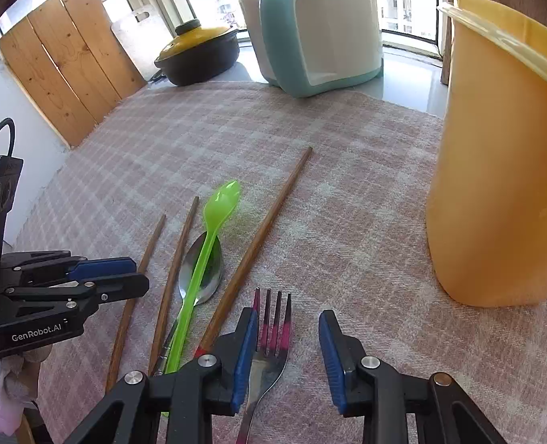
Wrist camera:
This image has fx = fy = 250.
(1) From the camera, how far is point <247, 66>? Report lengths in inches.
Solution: 15.1 inches
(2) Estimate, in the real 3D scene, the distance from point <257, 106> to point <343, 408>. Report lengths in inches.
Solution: 11.6 inches
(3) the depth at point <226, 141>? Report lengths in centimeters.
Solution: 24.6 centimeters
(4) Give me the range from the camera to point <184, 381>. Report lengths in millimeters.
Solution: 62 millimeters
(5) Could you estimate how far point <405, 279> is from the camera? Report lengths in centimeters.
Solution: 13.0 centimeters
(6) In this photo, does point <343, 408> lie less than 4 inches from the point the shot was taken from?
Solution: yes
